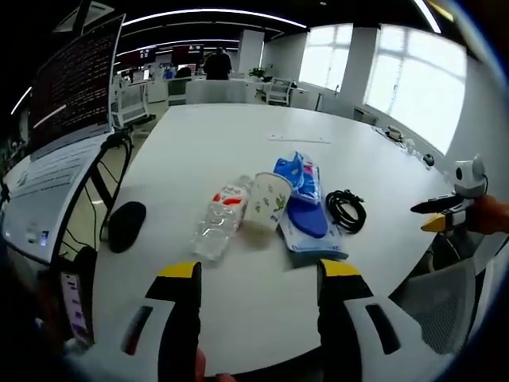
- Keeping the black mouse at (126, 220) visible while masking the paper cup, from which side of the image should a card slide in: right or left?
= right
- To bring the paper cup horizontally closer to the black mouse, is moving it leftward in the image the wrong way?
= no
